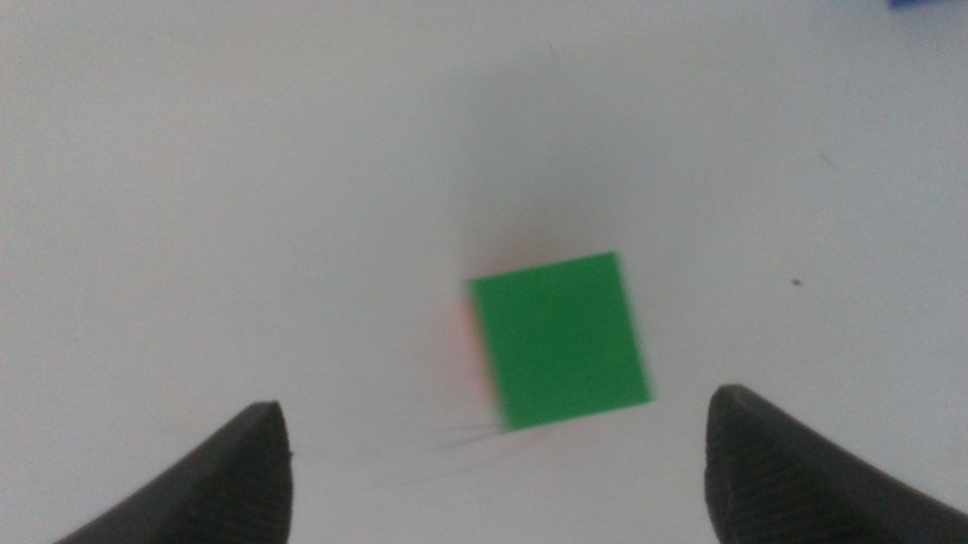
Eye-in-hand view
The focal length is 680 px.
**Question:** Verify: width of the green cube > 0.022 meters?
**Answer:** yes

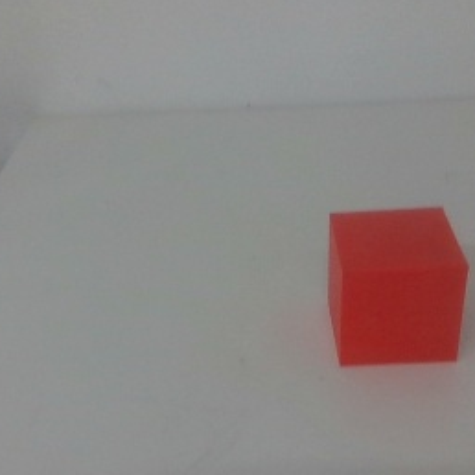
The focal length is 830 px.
**Question:** Verify: width of the red cube > 0.026 meters?
**Answer:** yes

